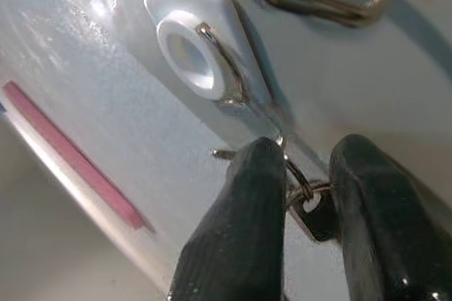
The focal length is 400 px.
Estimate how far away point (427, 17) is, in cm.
7.1
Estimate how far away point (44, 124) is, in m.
0.552
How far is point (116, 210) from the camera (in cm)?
53.4
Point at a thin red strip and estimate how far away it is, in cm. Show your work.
Location: (76, 156)
Endpoints: (5, 85), (141, 227)
Size in the image = sqrt((141 - 5)^2 + (227 - 85)^2) = 197 px
True size: about 28.0 cm
Distance from the camera = focal length * true size / size in the image = 400 * 28.0 / 197 = 56.9 cm
